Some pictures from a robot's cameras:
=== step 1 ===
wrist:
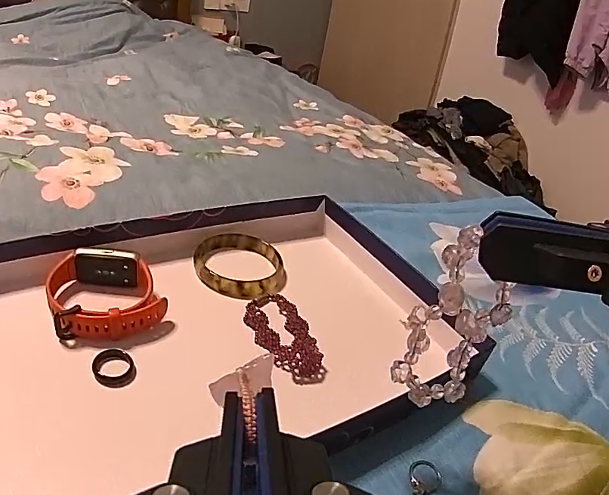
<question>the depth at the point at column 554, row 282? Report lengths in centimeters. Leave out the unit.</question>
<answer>13.7</answer>
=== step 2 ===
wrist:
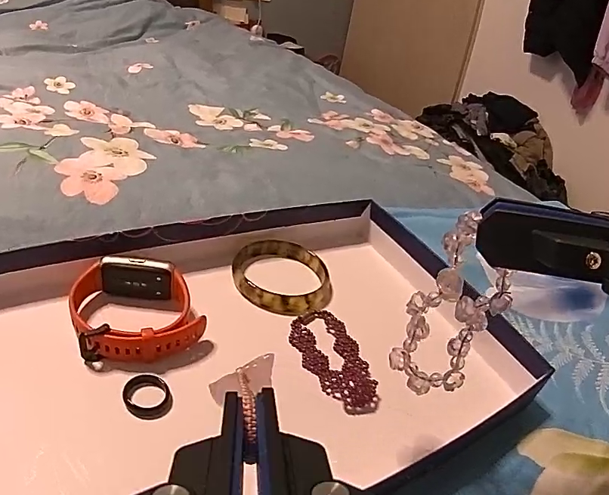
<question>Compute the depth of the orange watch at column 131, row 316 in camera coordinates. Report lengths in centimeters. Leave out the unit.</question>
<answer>23.9</answer>
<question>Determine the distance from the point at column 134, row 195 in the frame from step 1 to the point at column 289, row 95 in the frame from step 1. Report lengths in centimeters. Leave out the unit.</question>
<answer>71.0</answer>
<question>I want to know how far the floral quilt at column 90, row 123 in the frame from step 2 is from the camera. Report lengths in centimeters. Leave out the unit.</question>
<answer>57.7</answer>
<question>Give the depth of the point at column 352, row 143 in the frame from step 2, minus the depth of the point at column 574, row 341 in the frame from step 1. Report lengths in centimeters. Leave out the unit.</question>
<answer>46.4</answer>
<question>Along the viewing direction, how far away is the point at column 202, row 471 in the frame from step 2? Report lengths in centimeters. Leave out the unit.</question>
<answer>8.4</answer>
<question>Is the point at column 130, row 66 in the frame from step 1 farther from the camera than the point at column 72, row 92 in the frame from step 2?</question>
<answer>yep</answer>
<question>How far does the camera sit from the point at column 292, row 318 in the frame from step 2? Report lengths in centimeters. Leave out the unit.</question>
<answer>26.7</answer>
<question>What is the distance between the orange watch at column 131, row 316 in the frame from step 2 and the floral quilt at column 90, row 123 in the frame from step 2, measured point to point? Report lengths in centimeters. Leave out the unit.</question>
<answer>44.4</answer>
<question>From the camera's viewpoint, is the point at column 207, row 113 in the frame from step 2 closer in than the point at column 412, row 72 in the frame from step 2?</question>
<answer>yep</answer>
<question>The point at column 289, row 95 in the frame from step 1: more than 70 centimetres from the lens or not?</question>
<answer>yep</answer>
